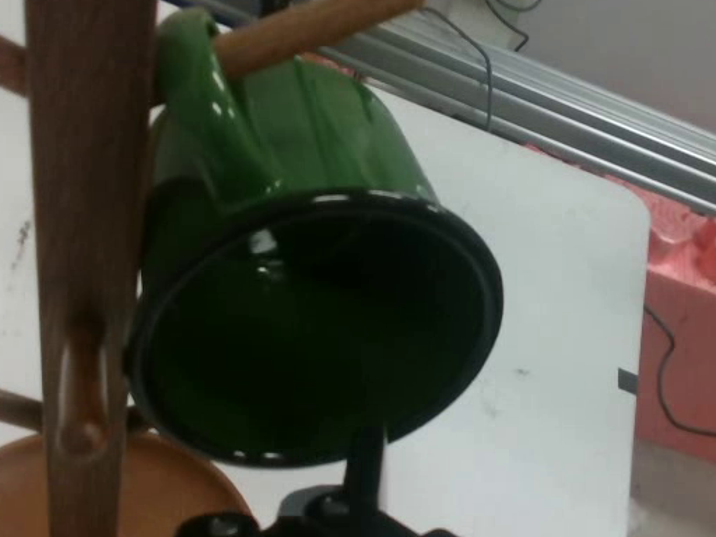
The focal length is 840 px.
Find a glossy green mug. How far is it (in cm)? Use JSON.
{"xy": [320, 305], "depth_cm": 25.1}
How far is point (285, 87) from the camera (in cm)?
20.1
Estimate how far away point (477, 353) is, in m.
0.215
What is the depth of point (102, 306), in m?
0.208
